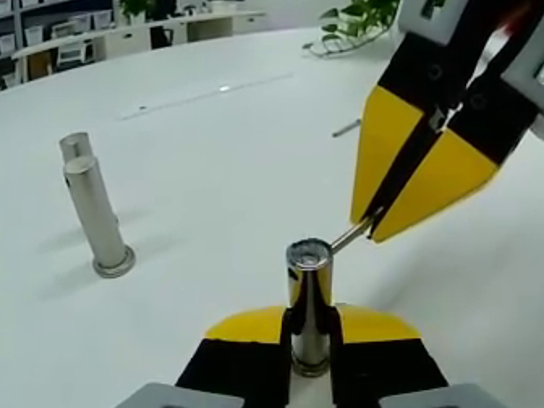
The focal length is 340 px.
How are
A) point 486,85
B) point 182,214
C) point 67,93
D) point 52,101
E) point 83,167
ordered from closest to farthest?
point 486,85
point 83,167
point 182,214
point 52,101
point 67,93

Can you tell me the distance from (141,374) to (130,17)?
11.156 feet

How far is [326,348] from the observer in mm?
123

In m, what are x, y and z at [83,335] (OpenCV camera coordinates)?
(-0.092, 0.067, 0.140)

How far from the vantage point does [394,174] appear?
4.19 inches

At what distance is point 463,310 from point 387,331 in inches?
3.29

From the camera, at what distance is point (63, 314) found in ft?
0.491

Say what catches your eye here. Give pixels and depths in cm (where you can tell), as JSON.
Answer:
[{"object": "thin cotter pin", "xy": [350, 233]}, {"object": "upright metal pin", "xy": [310, 297], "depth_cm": 10.4}]

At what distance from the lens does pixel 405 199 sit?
0.332 feet

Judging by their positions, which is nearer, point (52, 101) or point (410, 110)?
point (410, 110)

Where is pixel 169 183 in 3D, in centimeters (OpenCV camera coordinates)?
(-8.0, -1.4, 25.8)

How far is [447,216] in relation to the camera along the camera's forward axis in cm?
20.4

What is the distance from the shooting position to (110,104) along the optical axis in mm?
451

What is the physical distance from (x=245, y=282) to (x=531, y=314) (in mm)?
149

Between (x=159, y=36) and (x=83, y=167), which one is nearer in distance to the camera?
(x=83, y=167)

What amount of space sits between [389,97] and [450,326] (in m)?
0.108

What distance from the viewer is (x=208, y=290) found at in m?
0.168

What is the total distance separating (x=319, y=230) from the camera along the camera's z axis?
204 mm
